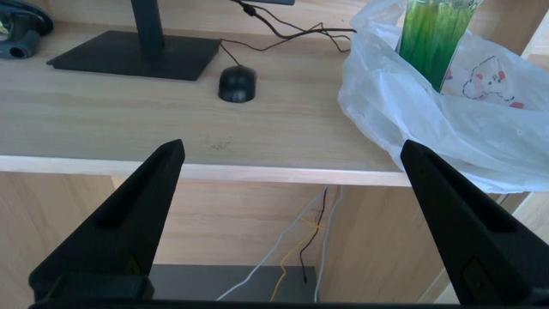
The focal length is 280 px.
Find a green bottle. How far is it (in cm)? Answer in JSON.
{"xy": [436, 34], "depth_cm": 27.5}
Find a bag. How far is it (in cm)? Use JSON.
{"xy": [464, 102], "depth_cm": 22.8}
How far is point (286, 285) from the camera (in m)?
1.090
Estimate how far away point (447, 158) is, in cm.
24.4
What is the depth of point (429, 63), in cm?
29.2
